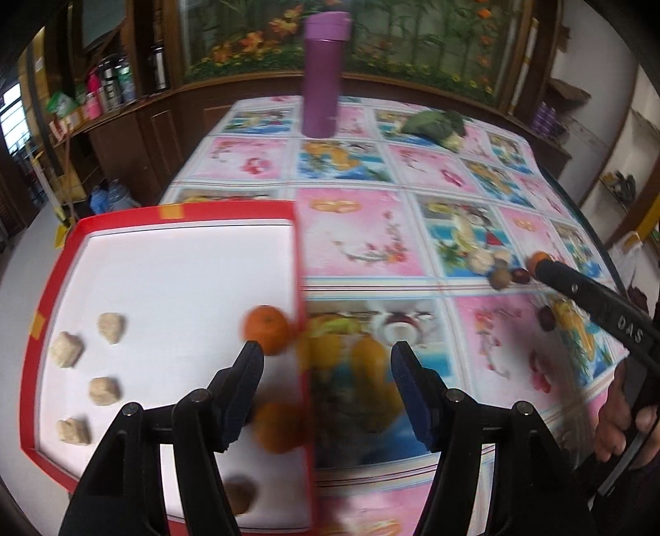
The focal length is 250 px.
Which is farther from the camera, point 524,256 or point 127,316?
point 524,256

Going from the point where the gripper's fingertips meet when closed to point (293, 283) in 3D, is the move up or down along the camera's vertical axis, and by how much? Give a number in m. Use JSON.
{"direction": "up", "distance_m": 0.031}

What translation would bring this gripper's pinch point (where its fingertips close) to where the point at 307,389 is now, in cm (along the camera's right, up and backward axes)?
(-1.1, -2.7, -0.3)

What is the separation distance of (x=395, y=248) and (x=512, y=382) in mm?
171

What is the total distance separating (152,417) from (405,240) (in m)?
0.249

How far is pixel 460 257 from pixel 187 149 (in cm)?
151.2

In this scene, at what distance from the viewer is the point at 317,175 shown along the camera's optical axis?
308 millimetres

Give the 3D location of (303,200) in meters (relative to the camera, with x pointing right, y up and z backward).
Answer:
(-0.026, 0.088, -0.275)

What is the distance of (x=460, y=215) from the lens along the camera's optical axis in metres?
0.284

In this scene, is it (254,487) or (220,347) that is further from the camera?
(220,347)

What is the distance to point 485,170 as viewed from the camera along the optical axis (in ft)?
1.246

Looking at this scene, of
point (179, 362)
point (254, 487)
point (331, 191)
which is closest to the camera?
point (254, 487)

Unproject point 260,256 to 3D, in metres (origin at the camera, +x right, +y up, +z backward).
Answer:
(-0.058, 0.019, -0.215)

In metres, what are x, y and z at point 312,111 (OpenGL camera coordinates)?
(-0.024, 0.268, -0.343)

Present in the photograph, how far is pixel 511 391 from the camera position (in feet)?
0.521

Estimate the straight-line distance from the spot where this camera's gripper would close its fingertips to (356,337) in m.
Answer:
0.060

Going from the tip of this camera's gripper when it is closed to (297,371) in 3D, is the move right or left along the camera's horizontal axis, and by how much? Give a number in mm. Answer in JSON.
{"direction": "left", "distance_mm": 20}

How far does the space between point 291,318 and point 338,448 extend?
99mm

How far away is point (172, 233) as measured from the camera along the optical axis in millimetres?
217

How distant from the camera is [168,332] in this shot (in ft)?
0.534

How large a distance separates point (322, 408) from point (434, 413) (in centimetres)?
10.3

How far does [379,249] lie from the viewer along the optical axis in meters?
0.239

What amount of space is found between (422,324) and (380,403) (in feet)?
0.242

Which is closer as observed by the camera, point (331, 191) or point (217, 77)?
point (331, 191)

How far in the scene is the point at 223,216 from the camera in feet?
0.734

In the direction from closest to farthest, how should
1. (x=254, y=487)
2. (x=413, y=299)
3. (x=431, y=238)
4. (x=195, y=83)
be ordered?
(x=254, y=487) → (x=413, y=299) → (x=431, y=238) → (x=195, y=83)

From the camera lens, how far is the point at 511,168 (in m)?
0.423
